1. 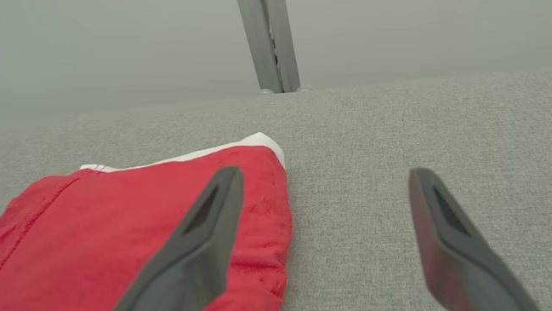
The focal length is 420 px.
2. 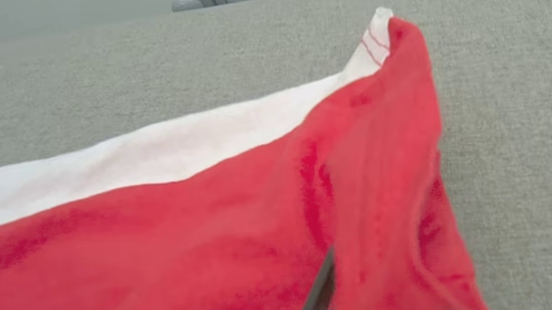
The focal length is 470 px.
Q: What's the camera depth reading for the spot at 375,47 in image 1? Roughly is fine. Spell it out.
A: Sixty-nine centimetres.
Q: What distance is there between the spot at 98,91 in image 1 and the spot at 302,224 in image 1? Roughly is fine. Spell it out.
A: Sixty-nine centimetres.
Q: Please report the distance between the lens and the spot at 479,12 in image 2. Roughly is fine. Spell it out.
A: Twenty-four centimetres.
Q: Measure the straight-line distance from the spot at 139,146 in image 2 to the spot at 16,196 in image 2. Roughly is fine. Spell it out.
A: Five centimetres.
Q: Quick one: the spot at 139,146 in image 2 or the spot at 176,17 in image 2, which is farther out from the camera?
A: The spot at 176,17 in image 2.
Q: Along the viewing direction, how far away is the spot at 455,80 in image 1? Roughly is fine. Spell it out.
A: Forty centimetres.
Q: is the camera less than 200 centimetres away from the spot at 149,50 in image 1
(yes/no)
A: Yes.
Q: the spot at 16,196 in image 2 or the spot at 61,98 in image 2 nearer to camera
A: The spot at 16,196 in image 2.
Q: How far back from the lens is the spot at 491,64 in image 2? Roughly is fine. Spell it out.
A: Twenty-one centimetres.
